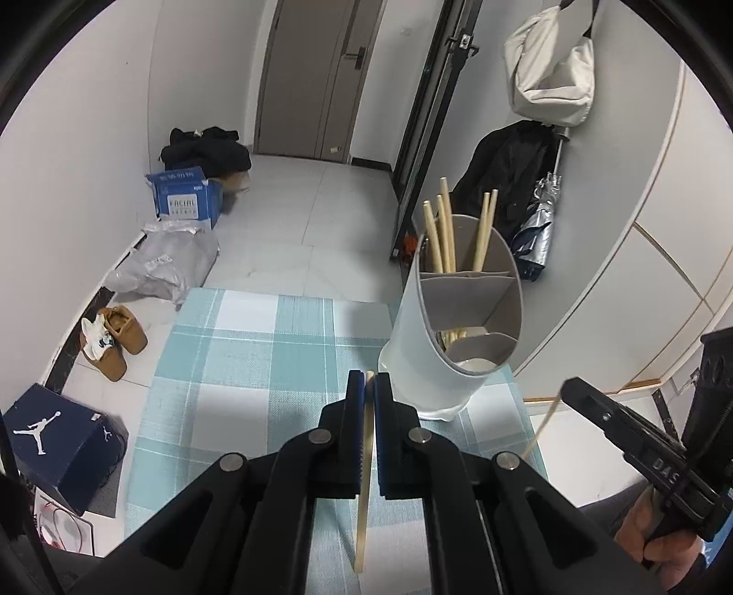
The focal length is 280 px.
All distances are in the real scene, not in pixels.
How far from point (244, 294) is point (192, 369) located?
0.413 feet

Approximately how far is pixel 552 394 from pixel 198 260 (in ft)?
4.077

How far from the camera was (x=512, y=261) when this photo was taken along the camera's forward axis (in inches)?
9.39

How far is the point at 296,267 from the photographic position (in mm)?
1096

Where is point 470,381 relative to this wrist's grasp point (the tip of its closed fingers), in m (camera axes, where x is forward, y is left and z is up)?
(0.086, -0.086, -0.022)

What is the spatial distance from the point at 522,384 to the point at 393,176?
1.999m

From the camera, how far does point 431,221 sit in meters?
0.202

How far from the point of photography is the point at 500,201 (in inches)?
18.55

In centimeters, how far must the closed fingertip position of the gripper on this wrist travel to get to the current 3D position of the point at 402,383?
14.0

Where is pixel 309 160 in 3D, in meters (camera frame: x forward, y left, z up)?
(2.160, 0.485, 1.318)

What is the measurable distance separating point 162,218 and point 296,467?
1.430 metres

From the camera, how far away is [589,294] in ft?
1.307

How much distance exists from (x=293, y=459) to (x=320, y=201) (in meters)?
1.684

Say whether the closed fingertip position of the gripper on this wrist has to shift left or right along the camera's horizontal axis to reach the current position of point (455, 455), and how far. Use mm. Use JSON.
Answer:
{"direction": "right", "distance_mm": 25}

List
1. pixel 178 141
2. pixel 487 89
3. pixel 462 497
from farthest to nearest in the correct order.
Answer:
pixel 178 141
pixel 487 89
pixel 462 497

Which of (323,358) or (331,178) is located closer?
(323,358)

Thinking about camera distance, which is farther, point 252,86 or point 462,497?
point 252,86

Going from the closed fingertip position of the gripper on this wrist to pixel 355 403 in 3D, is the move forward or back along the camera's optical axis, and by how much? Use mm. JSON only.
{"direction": "back", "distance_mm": 35}

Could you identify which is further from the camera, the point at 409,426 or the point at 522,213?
the point at 522,213

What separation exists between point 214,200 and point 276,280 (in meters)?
0.552

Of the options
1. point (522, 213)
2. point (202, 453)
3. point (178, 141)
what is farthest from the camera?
point (178, 141)

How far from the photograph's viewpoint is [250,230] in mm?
1219

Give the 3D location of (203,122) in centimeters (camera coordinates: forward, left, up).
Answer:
(119.3, 96.5, 113.3)

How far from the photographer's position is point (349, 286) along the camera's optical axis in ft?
3.547

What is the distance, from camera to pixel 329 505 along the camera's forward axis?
0.204m

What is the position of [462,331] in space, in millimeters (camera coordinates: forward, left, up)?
(284, -102, -19)

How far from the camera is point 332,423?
88 millimetres
